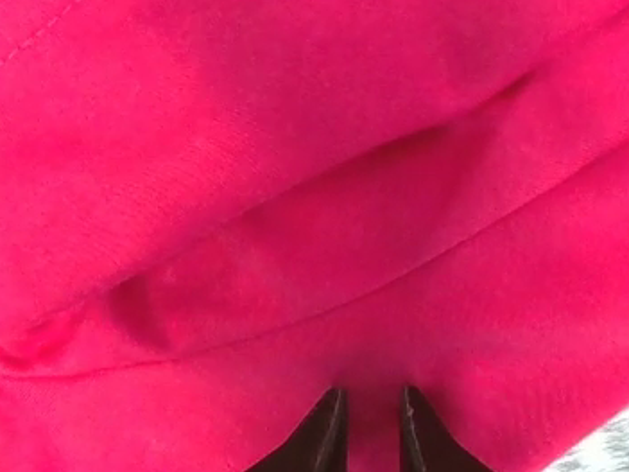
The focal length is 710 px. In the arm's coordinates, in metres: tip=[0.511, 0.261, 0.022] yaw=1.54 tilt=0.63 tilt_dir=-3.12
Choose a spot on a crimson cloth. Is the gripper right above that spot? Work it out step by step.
Crimson cloth: at (176, 155)
Going straight down, the gripper lands at: (372, 402)
Offset right in the picture ≈ -0.032 m
Offset up in the picture ≈ 0.052 m
Picture right, in the arm's axes = (cos(yaw), sin(yaw)) = (cos(1.54), sin(1.54)) = (0.031, 1.000)
Picture up, in the arm's axes = (-sin(yaw), cos(yaw)) = (-1.000, 0.031)
Move = offset right · picture right + offset up · picture up = -0.032 · (0.031, 1.000) + 0.052 · (-1.000, 0.031) = (-0.053, -0.030) m
Goal = tip + move = (0.511, 0.261) + (-0.053, -0.030) = (0.458, 0.231) m
Length of the move = √((-0.053)² + (-0.030)²) = 0.061 m
Lined up (within 0.02 m)? 0.061 ≥ 0.02, so no
